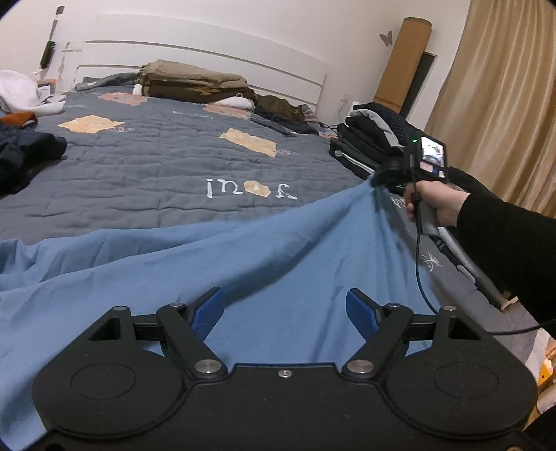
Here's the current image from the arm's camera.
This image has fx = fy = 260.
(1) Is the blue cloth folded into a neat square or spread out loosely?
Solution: The blue cloth is spread out loosely, with part of it lifted up.
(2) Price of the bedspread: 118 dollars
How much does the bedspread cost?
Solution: The bedspread costs 118 dollars.
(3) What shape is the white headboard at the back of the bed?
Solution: Wide and rectangular
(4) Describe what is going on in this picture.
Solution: A hand holding a gripper device lifts part of a blue cloth on a bed with a grey quilted cover, with piles of folded clothes nearby and black gripper jaws in the foreground.
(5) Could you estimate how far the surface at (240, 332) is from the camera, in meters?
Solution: 0.229 m
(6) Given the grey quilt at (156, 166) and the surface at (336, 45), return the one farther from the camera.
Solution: The surface at (336, 45)
